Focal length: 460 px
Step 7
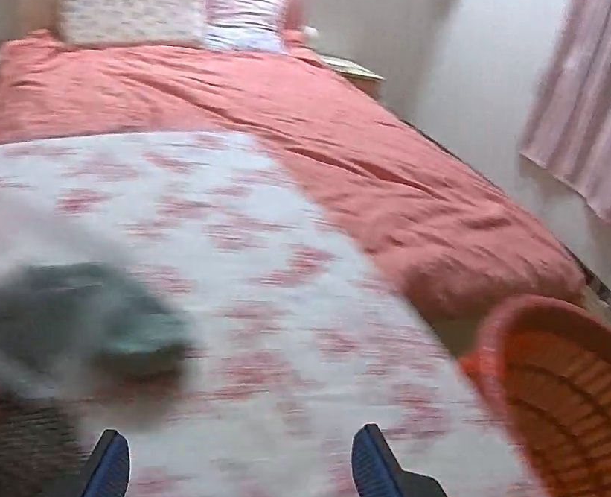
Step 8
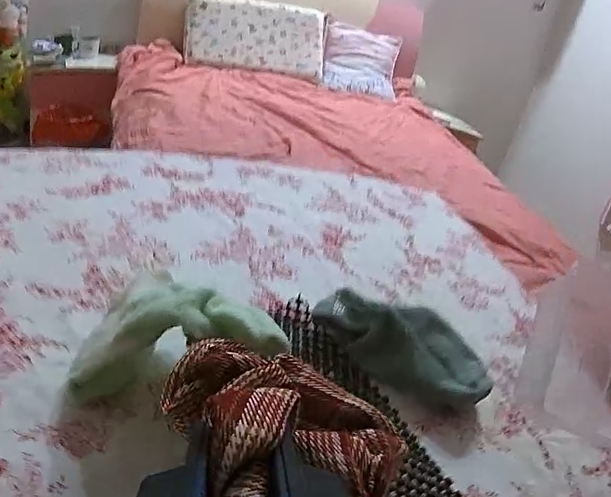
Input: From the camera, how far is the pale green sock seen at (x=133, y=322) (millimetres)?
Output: 173
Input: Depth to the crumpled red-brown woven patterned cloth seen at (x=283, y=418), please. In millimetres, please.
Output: 106
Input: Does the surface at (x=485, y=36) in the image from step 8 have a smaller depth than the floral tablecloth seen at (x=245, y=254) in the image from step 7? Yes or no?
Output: no
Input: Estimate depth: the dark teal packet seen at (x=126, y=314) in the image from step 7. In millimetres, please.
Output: 195
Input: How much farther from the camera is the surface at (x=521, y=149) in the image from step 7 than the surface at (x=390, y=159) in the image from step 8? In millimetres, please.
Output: 986
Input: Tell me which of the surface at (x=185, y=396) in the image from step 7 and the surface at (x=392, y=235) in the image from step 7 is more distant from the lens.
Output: surface at (x=392, y=235) in the image from step 7
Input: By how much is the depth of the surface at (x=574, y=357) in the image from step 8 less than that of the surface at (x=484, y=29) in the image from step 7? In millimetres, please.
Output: 2447
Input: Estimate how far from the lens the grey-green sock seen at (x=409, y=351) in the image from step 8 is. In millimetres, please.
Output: 235
